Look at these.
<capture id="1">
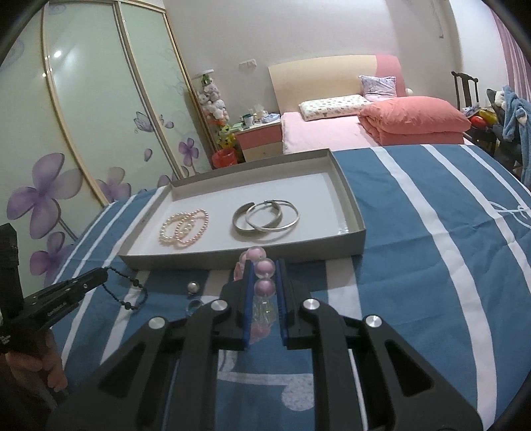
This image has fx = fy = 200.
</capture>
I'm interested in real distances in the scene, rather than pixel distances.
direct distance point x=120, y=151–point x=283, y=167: 1192 mm.
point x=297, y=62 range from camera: 1598 mm.
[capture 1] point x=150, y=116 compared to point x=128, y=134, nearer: Point x=128, y=134.
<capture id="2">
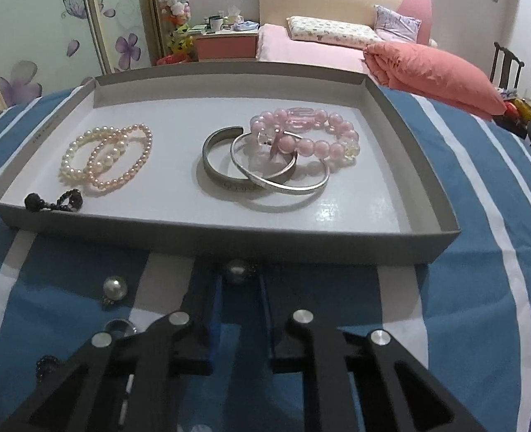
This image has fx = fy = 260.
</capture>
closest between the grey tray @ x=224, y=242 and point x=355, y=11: The grey tray @ x=224, y=242.
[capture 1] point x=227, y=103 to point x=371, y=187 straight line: 2171 mm.
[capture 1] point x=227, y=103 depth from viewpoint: 1985 mm.
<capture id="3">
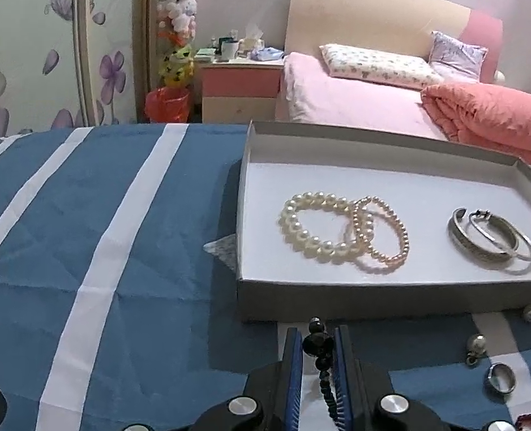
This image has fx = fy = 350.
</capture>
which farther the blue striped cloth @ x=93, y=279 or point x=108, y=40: Point x=108, y=40.
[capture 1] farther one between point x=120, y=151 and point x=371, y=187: Point x=120, y=151.
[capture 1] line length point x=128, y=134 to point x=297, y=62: 1680 mm.
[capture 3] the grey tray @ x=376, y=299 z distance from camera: 176 mm.
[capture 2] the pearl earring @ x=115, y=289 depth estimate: 110 mm.
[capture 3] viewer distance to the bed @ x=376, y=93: 1535 mm.
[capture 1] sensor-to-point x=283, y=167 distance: 348 mm.
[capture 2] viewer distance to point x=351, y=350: 70 mm.
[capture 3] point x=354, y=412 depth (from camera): 68 mm.
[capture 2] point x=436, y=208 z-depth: 131 mm.
